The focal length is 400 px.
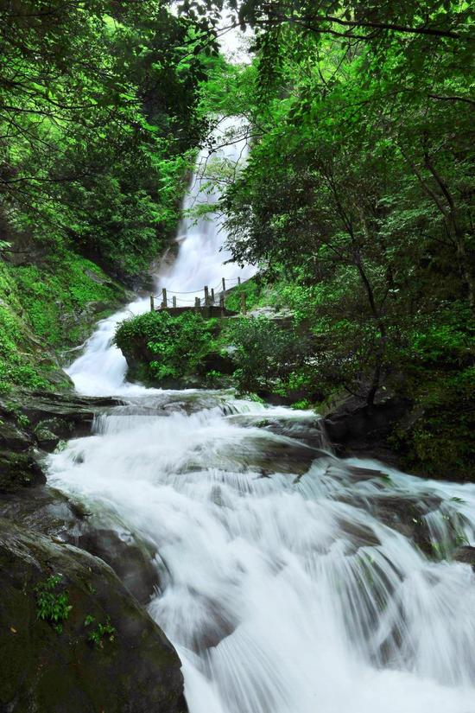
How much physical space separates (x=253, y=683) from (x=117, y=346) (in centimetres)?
1368

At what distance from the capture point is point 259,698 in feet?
10.0

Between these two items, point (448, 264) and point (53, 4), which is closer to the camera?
point (53, 4)

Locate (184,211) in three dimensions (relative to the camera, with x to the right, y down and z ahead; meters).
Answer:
(-1.52, -4.14, 11.34)

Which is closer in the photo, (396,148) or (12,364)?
(396,148)

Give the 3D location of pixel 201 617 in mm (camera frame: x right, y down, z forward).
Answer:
(-319, 2324, 3539)

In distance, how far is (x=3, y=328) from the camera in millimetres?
10391

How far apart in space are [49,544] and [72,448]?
4682 millimetres

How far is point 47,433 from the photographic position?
6926mm

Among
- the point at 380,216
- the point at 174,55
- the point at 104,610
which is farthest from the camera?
the point at 380,216

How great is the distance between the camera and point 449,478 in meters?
6.25

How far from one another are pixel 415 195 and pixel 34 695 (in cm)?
837

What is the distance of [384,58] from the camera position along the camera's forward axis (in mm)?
3488

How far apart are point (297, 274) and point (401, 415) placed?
313 cm

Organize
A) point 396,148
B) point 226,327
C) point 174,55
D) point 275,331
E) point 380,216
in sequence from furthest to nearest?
point 226,327 > point 380,216 > point 275,331 > point 396,148 > point 174,55

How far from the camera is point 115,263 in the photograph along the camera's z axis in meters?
24.5

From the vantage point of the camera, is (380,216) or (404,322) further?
(380,216)

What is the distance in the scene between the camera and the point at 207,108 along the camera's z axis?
28.7 ft

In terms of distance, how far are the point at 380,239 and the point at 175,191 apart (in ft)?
16.4

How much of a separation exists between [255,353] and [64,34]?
5.32 meters

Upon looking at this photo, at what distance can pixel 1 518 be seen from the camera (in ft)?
9.12

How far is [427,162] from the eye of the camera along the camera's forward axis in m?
6.05

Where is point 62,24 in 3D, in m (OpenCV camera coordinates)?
(-1.22, -2.32, 2.78)
